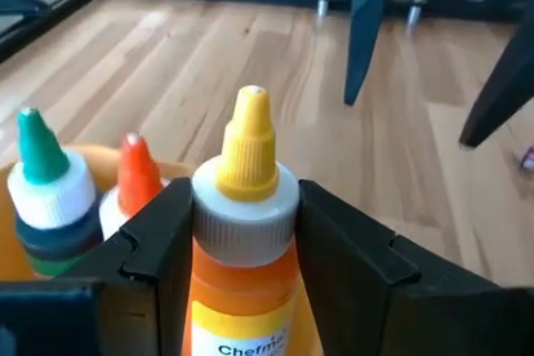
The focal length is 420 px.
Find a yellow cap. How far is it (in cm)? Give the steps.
Pixel: (247, 167)
Opposite edges: (223, 143), (274, 143)
Size in pixels = 274 - 223 = 51 px
Real size: about 1.1 cm
Distance = focal length * real size / size in pixels = 420 * 1.1 / 51 = 9.1 cm
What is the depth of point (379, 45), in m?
0.444
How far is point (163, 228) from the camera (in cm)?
7.5
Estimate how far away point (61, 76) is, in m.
0.406
